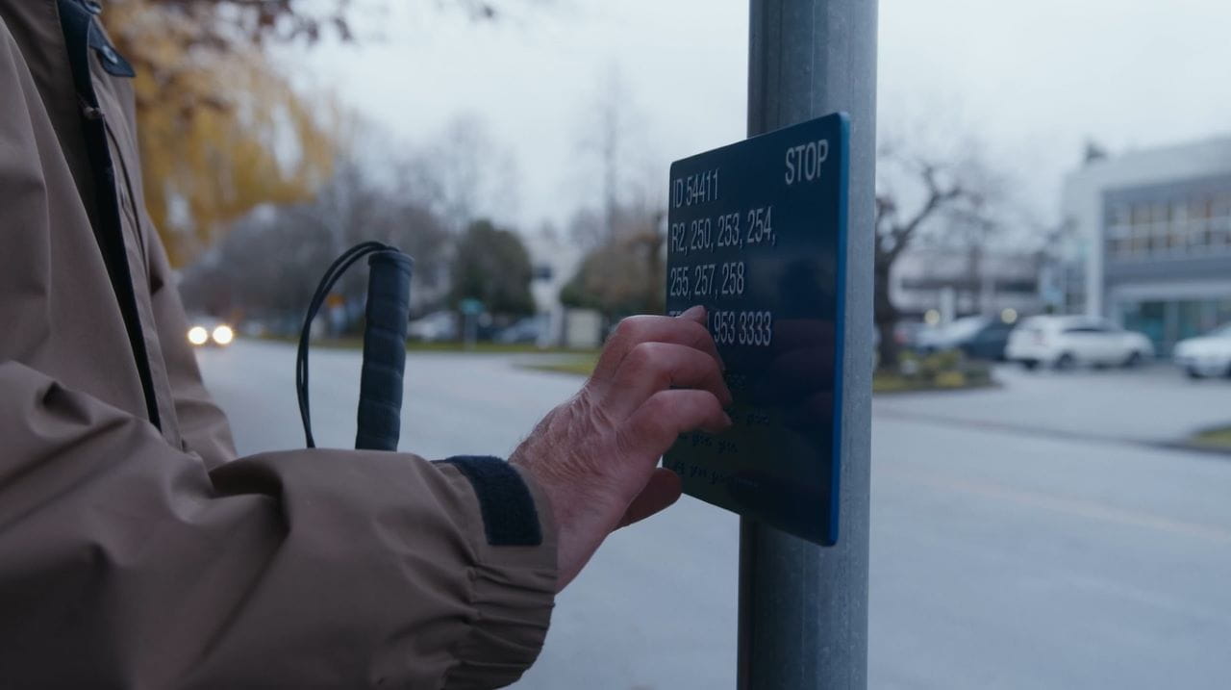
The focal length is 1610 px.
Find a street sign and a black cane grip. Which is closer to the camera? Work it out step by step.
Street sign: at (767, 320), depth ~ 107.7 cm
Black cane grip: at (385, 351), depth ~ 132.9 cm
Depths: 107.7 < 132.9
Closer: street sign
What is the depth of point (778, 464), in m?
1.071
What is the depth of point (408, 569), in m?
0.936
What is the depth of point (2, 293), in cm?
94.4
